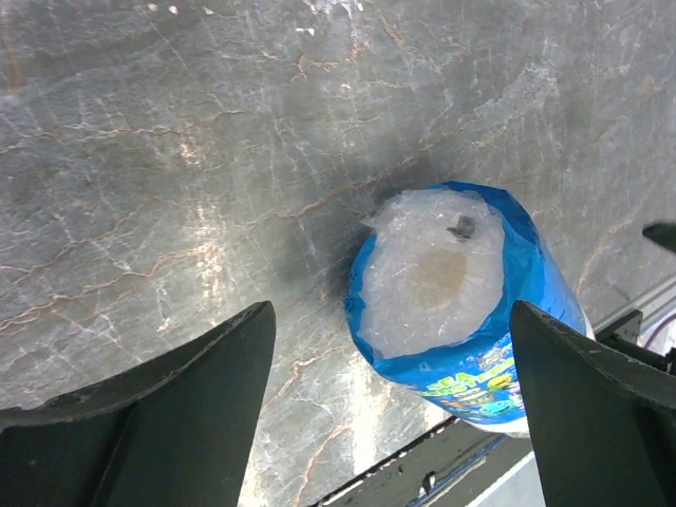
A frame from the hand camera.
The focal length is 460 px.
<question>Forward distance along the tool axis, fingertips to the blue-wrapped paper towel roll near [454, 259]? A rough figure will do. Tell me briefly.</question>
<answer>That'd be 5 centimetres.</answer>
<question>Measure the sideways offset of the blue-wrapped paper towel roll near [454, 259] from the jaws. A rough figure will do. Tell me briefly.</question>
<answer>About 3 centimetres to the right, I think.</answer>
